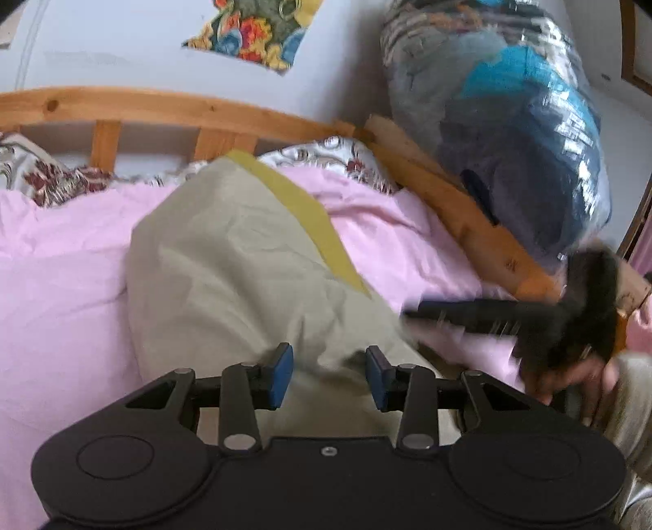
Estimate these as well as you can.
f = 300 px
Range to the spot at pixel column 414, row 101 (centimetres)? The spot at pixel column 414, row 101 appears at a camera distance of 47.3 centimetres.
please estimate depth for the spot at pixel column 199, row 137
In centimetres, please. The range from the camera to the spot at pixel column 199, row 137 is 46.6 centimetres.
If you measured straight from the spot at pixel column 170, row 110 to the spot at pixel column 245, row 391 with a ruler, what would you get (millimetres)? A straight line from the spot at pixel column 170, row 110 to the spot at pixel column 245, row 391 would be 505 millimetres long.
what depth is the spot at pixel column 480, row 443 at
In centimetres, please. The camera is separated from the spot at pixel column 480, row 443 by 5.5 centimetres.
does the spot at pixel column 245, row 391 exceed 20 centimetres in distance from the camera Nope.
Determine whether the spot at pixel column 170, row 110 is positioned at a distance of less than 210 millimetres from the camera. Nope.
